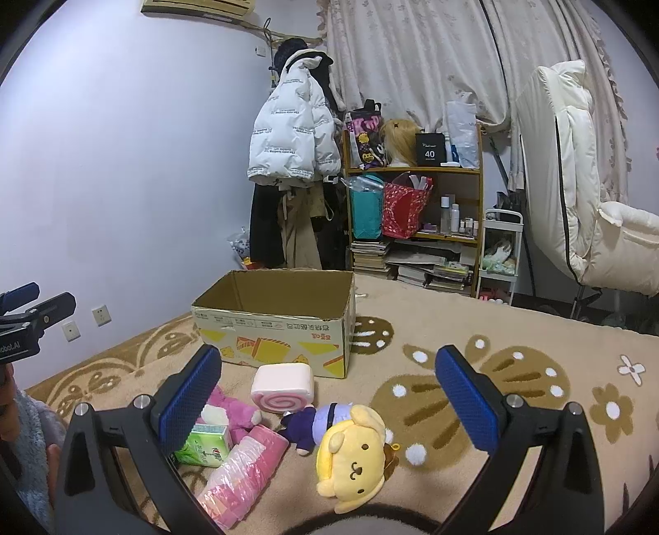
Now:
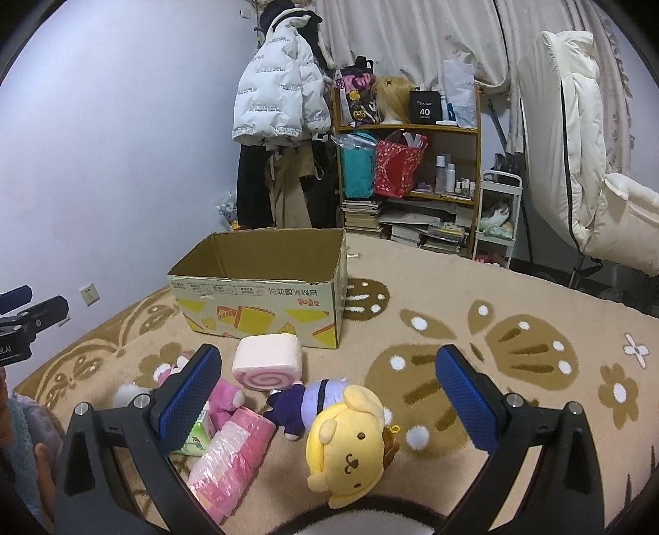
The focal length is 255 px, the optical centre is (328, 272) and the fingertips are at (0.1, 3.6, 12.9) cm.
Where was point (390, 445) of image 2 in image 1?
[391, 458]
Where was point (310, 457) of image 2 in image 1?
[320, 465]
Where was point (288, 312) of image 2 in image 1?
[302, 345]
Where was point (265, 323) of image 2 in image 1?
[281, 354]
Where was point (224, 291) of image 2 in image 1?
[245, 324]
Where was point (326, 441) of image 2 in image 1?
[334, 451]
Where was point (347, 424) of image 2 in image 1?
[353, 437]
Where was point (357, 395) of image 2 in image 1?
[362, 413]
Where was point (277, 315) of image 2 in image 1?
[292, 346]
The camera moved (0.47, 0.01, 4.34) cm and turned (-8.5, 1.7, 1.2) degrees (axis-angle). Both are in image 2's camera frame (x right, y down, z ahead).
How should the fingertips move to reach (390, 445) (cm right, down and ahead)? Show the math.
In image 1: (391, 458)
Lens distortion: too large to triangulate
Depth ≈ 18.1 cm
Right of the camera ≈ 5.4 cm
Down from the camera ≈ 15.1 cm
From the fingertips = (right, down, depth) − fingertips = (5.4, 15.1, 18.1) − (0.1, 3.6, 12.9) = (5.3, 11.5, 5.2) cm
If I closed now, would that point be between the fingertips? no
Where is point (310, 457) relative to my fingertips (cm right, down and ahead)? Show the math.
In image 1: (320, 465)
Lens distortion: too large to triangulate
Depth ≈ 16.6 cm
Right of the camera ≈ -1.5 cm
Down from the camera ≈ 14.9 cm
From the fingertips = (right, down, depth) − fingertips = (-1.5, 14.9, 16.6) − (0.1, 3.6, 12.9) = (-1.6, 11.3, 3.7) cm
If I closed now, would that point be between the fingertips? no
